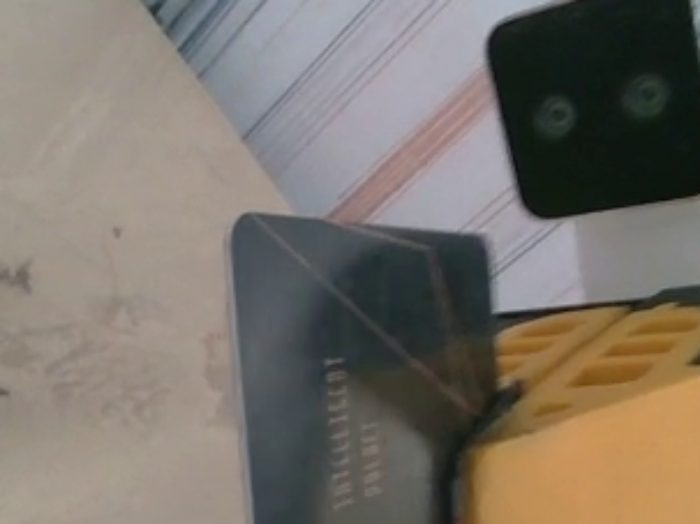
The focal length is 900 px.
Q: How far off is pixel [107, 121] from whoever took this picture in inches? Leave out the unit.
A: 24.1
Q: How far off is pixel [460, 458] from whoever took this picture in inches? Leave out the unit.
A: 4.2
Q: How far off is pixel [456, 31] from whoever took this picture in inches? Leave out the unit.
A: 29.1
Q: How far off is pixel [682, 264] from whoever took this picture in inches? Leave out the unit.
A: 7.4
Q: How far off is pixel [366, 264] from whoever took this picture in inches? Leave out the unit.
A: 3.6
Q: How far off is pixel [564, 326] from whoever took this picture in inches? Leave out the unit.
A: 6.4
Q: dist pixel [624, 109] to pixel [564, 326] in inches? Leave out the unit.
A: 1.8
